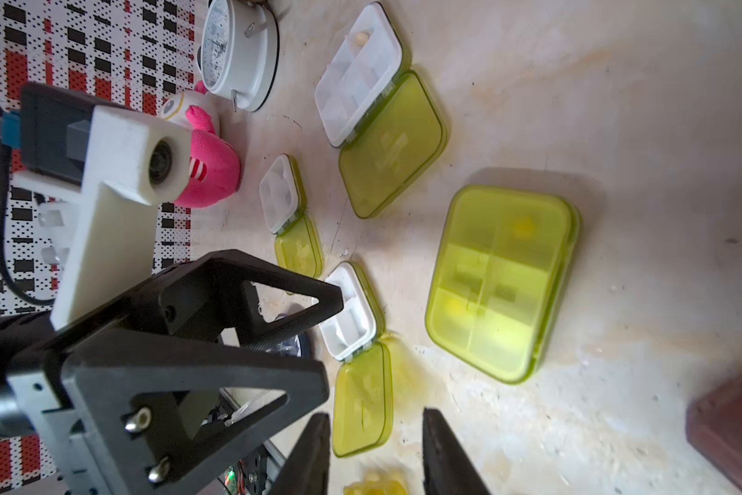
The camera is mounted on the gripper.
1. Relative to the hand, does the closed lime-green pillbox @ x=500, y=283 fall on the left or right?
right
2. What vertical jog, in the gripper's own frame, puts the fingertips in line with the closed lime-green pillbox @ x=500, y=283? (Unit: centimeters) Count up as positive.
0.3
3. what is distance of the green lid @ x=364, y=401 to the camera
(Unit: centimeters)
23.6
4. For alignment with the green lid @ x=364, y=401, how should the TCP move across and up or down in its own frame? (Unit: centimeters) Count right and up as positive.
-0.6, -10.6
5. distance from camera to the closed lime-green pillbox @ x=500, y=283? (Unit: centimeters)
16.8
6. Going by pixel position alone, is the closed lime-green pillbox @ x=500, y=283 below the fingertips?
no
